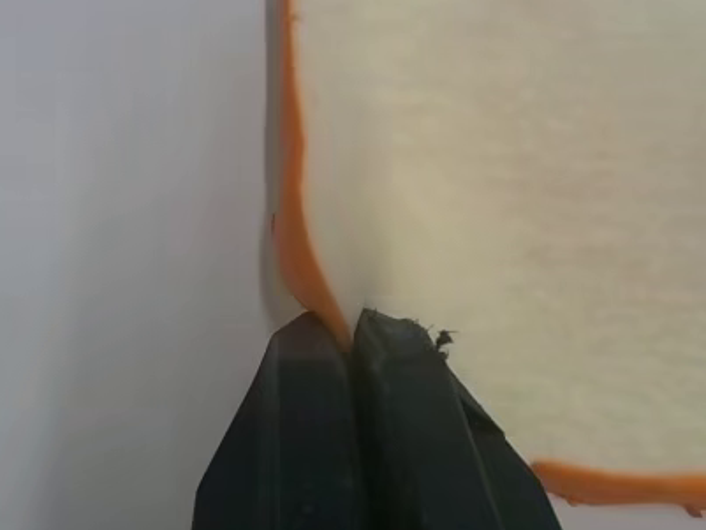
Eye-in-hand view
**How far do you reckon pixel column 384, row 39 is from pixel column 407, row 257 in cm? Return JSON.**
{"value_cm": 4.4}

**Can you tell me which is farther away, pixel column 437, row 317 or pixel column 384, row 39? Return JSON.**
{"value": "pixel column 384, row 39"}

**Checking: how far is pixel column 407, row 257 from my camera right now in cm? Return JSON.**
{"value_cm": 10.5}

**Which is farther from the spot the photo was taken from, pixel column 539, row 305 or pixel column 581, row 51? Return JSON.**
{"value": "pixel column 581, row 51"}

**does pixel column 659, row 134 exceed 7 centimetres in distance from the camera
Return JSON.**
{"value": true}

